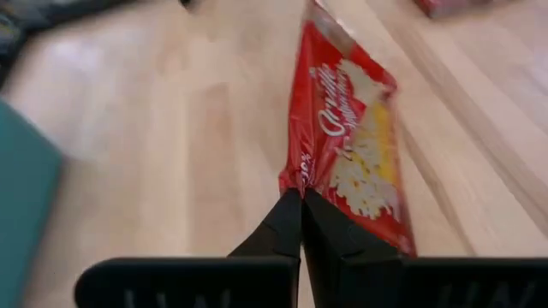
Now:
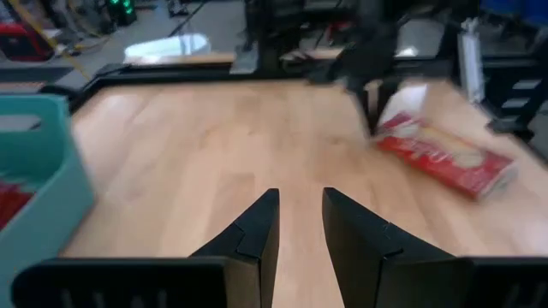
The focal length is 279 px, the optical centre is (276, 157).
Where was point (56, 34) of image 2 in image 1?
out of view
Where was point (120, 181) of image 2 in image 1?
[84, 133]
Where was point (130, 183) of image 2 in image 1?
[95, 132]
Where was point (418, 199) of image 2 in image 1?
[415, 61]
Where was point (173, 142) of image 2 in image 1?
[128, 75]
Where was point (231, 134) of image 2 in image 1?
[190, 48]
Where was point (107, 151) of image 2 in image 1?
[61, 105]
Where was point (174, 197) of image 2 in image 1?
[145, 133]
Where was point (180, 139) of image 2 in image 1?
[135, 70]
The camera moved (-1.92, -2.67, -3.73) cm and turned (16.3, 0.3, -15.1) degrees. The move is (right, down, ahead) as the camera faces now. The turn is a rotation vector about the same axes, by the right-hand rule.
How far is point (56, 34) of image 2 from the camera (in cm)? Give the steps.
In image 1: out of view, so can't triangulate
Depth by eye ≈ 337.7 cm
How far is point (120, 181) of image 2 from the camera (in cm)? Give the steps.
In image 1: (84, 133)
Lens distortion: small
Corrected for the turn = (84, 133) rotated by (-16.3, -0.3, 15.1) degrees = (86, 162)
Parallax in x = 86 - 120 = -34 px
Pixels from centre = 86 - 276 = -190 px
Depth = (focal length * move right - pixels from centre * move ahead) / parallax = (279 * (-1.92) - (-190) * (-3.73)) / (-34) = (-535.68 - 708.7) / (-34) = -1244.38 / (-34) = 36.6 cm
